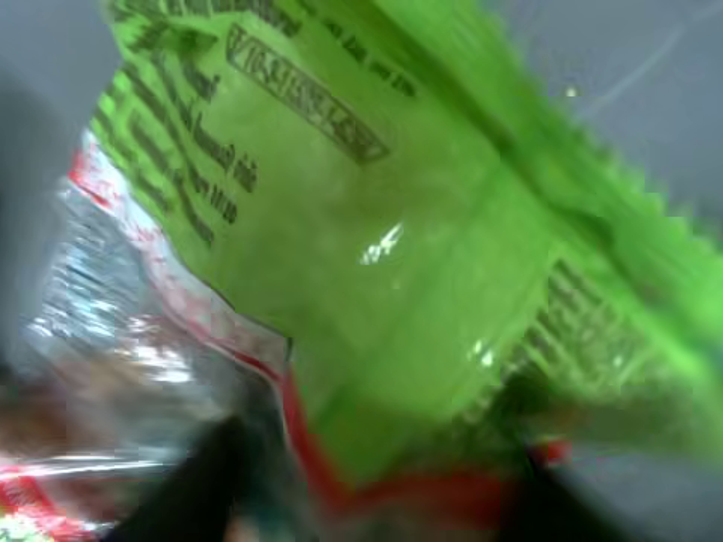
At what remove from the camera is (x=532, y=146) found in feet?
0.28

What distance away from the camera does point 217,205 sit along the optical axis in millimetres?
84

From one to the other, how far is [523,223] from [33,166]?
98 millimetres

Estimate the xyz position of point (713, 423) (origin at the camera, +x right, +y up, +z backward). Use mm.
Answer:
(71, -31, -98)

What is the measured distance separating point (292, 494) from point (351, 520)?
11 mm

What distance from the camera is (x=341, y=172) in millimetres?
83

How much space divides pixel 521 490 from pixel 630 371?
38mm

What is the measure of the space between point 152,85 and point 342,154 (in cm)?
3.6

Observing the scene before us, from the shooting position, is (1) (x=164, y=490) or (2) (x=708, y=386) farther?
(2) (x=708, y=386)

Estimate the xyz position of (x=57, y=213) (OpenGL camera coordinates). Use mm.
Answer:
(-62, 12, -98)

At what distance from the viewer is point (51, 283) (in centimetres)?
9.9

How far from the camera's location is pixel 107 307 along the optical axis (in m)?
0.10

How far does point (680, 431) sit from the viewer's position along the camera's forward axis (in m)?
0.10

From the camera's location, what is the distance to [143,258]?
0.299 ft

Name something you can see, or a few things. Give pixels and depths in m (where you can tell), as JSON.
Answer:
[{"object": "bright green bag", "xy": [371, 226], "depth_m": 0.085}, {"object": "clear crinkly bag", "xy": [131, 331]}]

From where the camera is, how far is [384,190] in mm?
84

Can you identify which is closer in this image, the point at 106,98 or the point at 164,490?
the point at 164,490
